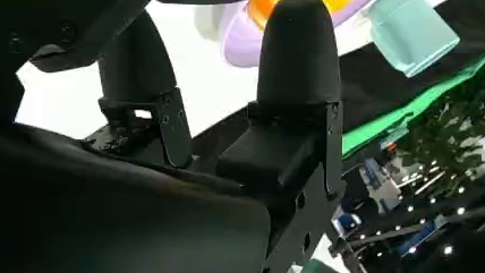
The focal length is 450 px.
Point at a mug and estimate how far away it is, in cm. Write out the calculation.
Position in the image: (414, 33)
Edge pixels: (380, 51), (434, 9)
Apparent span = sqrt((434 - 380)^2 + (51 - 9)^2) = 68 px
True span ≈ 8.3 cm
Depth = focal length * true span / apparent span = 450 * 8.3 / 68 = 54.9 cm
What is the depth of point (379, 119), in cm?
103.5
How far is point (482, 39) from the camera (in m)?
1.113
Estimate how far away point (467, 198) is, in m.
4.443
